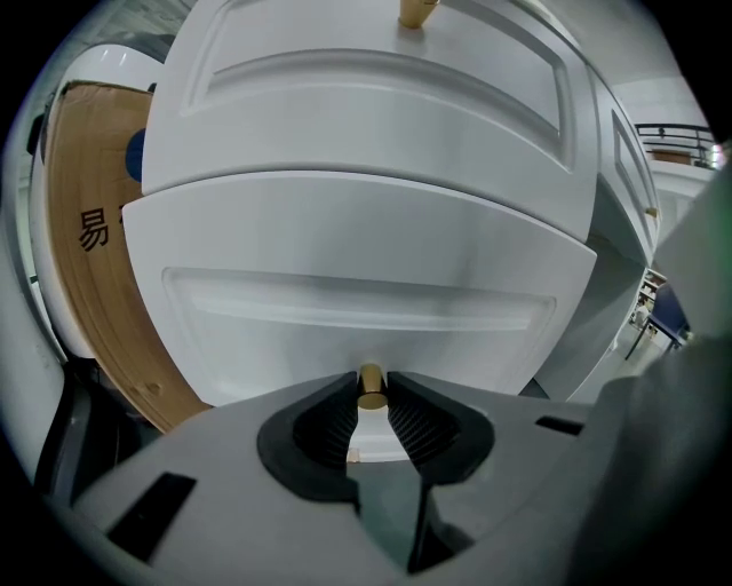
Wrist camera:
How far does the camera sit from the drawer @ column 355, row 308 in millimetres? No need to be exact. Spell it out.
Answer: one hundred eleven millimetres
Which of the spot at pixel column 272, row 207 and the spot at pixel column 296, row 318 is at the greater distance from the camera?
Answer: the spot at pixel column 296, row 318
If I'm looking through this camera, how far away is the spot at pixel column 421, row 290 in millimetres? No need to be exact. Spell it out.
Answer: one hundred twelve millimetres
